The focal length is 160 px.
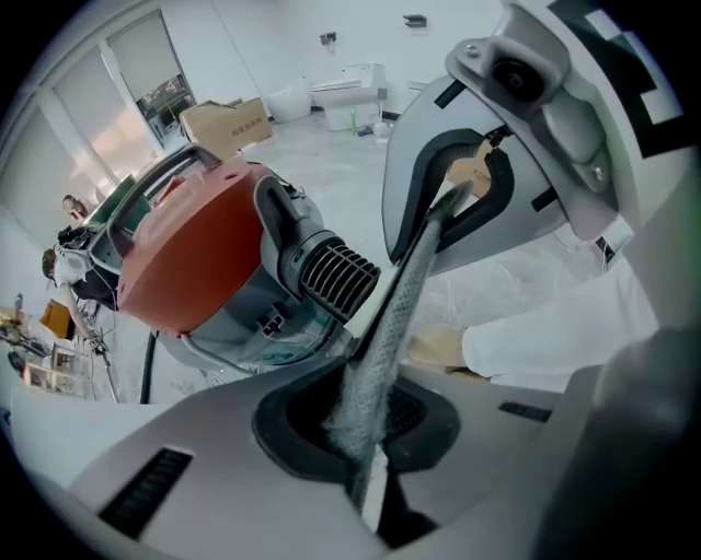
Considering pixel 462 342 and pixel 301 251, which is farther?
pixel 462 342

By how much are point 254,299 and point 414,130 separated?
175 mm

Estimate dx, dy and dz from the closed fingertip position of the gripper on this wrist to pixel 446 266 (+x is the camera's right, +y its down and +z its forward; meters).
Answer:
(0.063, -0.062, 0.000)

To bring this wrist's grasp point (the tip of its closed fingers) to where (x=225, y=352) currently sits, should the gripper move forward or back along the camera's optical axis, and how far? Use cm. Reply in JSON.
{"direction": "forward", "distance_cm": 2.3}

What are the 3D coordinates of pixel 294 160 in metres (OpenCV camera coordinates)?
(-0.395, -0.846, 1.006)

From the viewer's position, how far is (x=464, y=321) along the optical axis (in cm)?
45.0

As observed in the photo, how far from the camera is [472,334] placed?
0.34 metres

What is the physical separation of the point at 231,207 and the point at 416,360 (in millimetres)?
506

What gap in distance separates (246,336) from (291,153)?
4.697 ft

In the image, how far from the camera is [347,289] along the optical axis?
0.380 ft

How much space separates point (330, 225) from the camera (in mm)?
661

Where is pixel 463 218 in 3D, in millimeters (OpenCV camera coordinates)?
(79, -41, 98)

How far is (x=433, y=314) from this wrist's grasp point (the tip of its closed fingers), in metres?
0.45

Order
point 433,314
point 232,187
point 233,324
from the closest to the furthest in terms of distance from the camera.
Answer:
1. point 232,187
2. point 233,324
3. point 433,314

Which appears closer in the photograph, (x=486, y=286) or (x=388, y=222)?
(x=388, y=222)

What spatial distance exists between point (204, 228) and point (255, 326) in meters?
0.10

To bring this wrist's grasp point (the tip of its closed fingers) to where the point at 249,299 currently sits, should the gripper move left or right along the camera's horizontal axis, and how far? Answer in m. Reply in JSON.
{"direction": "left", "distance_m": 0.093}

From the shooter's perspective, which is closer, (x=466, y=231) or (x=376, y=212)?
(x=466, y=231)

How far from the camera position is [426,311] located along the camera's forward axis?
479mm

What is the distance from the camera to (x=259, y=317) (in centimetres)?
14.5

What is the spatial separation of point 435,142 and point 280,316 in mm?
184

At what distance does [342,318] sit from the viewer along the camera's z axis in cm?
11.7

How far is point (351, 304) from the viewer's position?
0.12m

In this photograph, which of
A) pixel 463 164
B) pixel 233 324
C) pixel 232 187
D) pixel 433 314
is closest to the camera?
pixel 232 187

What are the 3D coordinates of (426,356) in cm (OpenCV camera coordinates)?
(20.7, 21.0, 39.5)

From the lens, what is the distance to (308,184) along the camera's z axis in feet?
2.71

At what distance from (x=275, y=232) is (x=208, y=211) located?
4.6 cm
